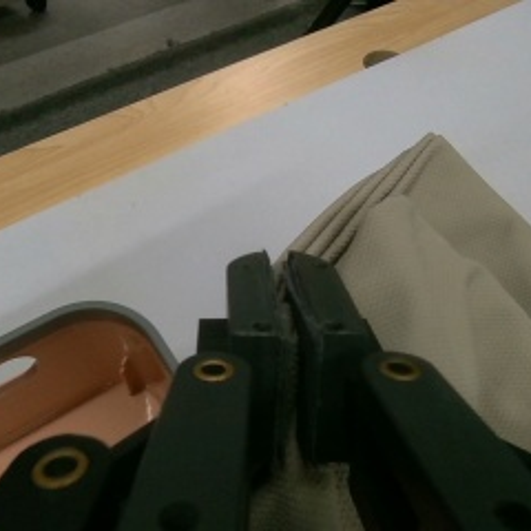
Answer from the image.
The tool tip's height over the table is 7.4 inches.
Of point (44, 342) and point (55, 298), point (55, 298) is lower.
